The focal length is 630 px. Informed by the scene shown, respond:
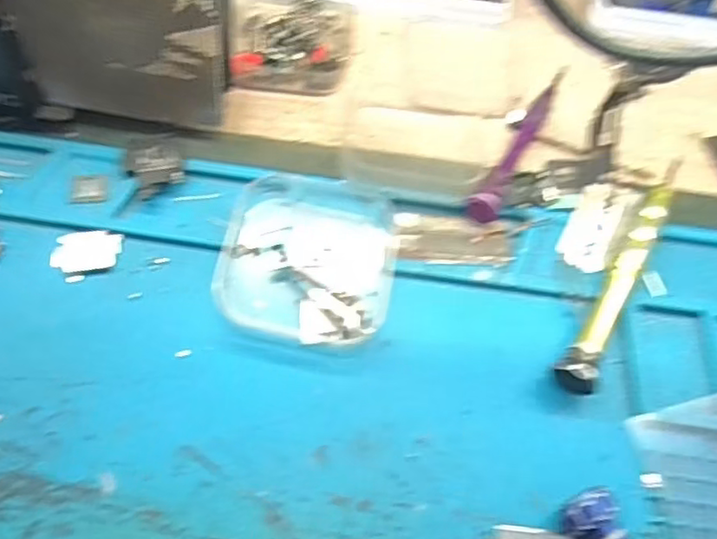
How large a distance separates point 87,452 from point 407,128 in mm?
195

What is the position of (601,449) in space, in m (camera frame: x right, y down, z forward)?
(0.086, 0.064, 0.233)

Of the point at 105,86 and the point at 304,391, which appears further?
the point at 105,86

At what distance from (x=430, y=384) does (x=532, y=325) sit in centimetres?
4.9

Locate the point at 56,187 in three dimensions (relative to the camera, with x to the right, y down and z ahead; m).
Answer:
(-0.127, -0.035, 0.254)

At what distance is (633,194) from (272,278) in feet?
0.524

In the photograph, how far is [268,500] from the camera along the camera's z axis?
0.690ft

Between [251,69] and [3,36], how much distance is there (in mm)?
111

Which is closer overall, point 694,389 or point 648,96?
point 694,389

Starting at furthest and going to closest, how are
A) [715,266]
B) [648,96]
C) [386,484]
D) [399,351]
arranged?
[648,96] > [715,266] > [399,351] > [386,484]

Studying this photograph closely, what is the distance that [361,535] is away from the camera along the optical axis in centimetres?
21.0

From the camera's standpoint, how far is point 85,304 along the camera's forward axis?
23.3 centimetres

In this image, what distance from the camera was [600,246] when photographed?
271 millimetres

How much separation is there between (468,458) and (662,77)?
235 mm

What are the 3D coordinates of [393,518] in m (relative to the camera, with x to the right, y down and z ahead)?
(0.011, 0.083, 0.214)

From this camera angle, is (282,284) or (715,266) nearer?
(282,284)

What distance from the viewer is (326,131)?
0.294 m

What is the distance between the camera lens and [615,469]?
230mm

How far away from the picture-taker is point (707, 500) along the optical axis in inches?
9.06

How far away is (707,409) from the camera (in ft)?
0.803

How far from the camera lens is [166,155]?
261 mm

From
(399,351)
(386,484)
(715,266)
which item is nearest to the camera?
(386,484)

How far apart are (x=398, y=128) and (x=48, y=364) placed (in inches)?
7.20
